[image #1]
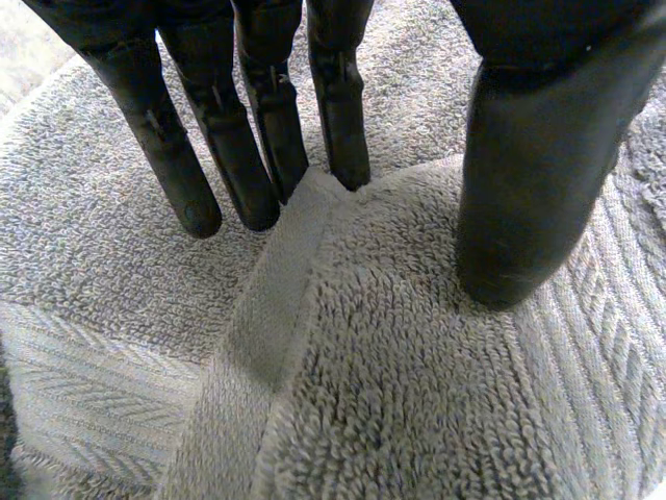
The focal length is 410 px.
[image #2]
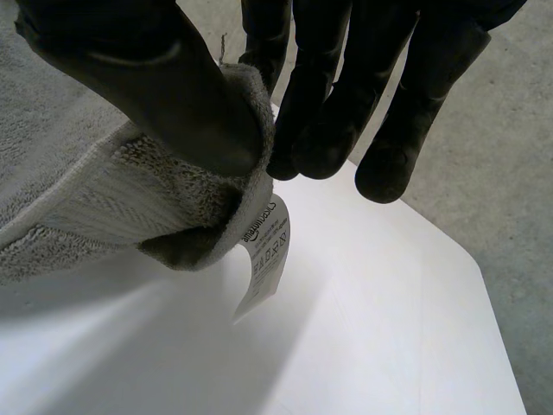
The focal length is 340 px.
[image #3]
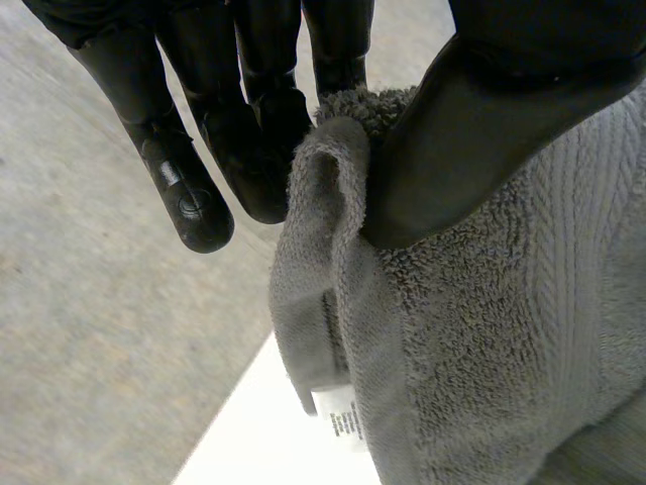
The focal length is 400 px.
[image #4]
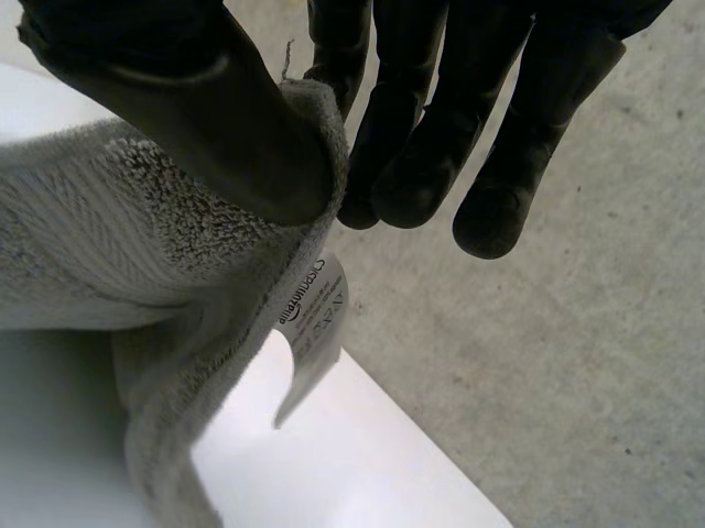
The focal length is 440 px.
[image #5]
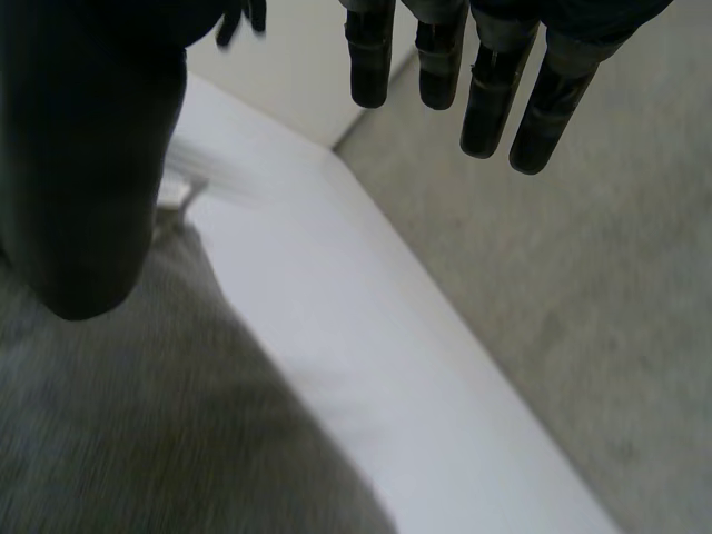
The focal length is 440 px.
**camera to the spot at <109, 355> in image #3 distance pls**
I'd estimate 61.0cm.

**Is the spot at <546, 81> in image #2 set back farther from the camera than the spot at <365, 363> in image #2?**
Yes.

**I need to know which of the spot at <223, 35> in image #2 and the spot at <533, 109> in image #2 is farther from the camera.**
The spot at <223, 35> in image #2 sits farther back.

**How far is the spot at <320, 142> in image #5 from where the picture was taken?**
About 96.7cm.

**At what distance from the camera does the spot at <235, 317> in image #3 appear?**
Roughly 69.0cm.

